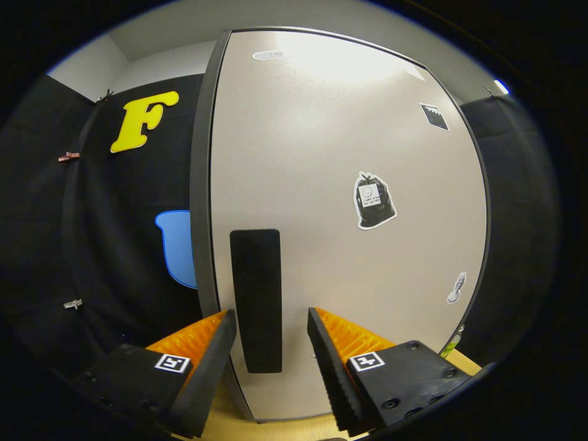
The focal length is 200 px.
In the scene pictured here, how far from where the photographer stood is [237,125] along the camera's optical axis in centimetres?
14.9

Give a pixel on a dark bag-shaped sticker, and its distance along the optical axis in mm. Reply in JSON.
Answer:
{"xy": [373, 200], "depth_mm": 164}

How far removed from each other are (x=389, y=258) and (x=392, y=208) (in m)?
0.051

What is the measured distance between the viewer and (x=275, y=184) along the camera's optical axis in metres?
0.153

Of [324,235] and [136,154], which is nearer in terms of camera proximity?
[324,235]

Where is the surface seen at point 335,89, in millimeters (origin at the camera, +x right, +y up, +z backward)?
(48, 155, -162)

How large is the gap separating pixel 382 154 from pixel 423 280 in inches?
6.08

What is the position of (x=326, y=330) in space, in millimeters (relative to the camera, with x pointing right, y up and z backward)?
(22, -76, -104)

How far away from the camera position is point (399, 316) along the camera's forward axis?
173 mm

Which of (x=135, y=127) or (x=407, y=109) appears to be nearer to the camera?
(x=407, y=109)

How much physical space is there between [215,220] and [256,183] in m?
0.046

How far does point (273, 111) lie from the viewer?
0.503 ft

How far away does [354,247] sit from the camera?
0.531 feet

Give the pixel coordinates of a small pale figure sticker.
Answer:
(456, 288)

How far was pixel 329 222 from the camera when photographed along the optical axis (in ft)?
0.520

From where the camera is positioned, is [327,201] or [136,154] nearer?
[327,201]

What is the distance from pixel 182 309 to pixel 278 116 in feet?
2.469

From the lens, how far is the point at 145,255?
0.554 meters

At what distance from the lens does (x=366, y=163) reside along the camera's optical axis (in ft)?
0.536

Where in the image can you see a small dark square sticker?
(434, 116)
